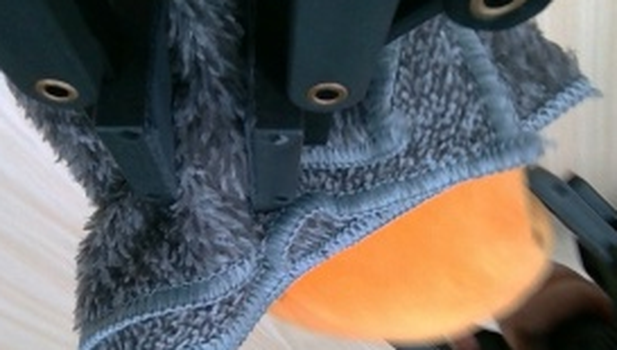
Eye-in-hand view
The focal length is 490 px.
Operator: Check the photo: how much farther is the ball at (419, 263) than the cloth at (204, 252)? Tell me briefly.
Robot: The ball at (419, 263) is 40 millimetres farther back.
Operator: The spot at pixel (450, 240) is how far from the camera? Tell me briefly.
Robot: 132 millimetres.
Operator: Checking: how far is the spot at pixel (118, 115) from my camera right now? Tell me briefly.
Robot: Maybe 69 millimetres.
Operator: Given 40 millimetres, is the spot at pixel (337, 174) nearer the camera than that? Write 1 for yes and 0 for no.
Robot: 0
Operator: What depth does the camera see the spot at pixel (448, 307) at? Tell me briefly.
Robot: Roughly 143 millimetres from the viewpoint.
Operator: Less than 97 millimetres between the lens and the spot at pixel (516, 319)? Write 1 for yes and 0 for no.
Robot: 0
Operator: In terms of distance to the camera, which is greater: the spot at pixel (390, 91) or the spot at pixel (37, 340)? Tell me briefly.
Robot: The farther one is the spot at pixel (37, 340).
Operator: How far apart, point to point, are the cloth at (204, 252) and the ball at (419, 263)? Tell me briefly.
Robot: It's about 64 millimetres.
